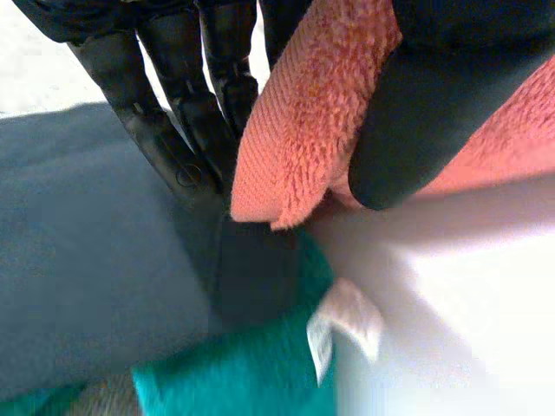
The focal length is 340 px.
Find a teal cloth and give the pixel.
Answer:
[244, 382]

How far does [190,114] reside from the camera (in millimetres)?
126

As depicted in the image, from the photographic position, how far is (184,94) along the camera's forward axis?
0.416 feet

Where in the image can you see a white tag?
(342, 320)
